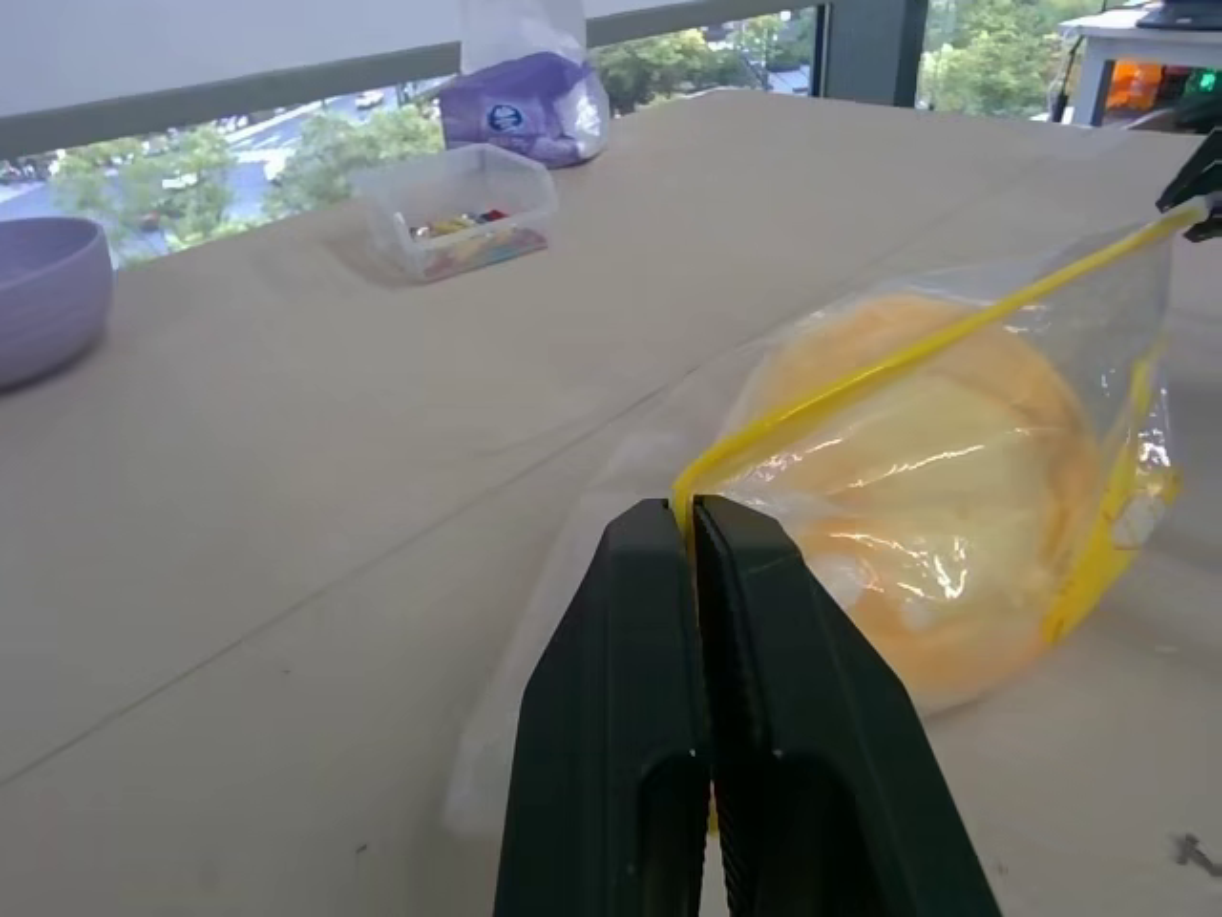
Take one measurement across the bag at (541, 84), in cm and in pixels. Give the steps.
Actual span ~ 11.2 cm
Endpoints: (447, 84), (600, 84)
Span in pixels = 600 - 447 = 153 px
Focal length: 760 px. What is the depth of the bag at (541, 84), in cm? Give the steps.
Depth = focal length * actual span / span in pixels = 760 * 11.2 / 153 = 55.6 cm
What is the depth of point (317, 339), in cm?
36.4
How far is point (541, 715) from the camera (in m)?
0.064
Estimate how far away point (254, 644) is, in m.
0.212
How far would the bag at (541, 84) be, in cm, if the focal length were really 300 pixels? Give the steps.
Depth = focal length * actual span / span in pixels = 300 * 11.2 / 153 = 22.0 cm
